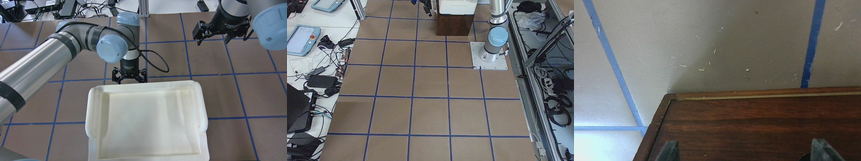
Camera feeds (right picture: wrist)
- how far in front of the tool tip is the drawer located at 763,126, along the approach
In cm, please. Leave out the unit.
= 7.6
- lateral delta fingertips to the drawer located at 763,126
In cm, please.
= right: 2.4
